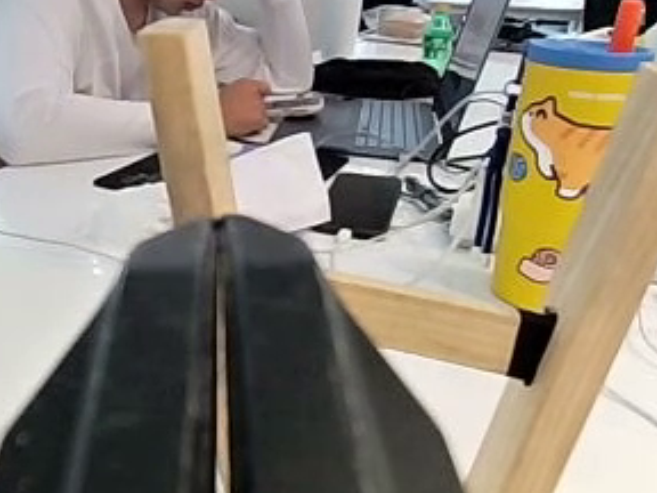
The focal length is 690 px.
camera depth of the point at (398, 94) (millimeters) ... 1320
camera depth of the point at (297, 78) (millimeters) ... 1303
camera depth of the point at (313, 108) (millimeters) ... 1136
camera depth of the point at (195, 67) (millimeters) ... 235
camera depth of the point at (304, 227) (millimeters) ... 701
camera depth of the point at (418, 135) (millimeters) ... 1049
